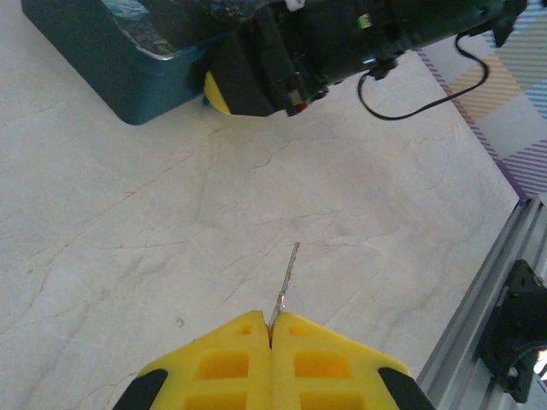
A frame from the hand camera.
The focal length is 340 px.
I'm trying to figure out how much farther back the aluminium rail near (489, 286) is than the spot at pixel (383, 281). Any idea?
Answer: 93mm
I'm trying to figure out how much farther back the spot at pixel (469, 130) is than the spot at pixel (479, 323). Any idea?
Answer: 204mm
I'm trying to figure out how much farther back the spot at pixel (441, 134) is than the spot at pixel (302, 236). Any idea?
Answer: 218mm
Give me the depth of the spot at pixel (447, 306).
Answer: 357mm
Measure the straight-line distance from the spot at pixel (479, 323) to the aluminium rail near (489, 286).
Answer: 65mm
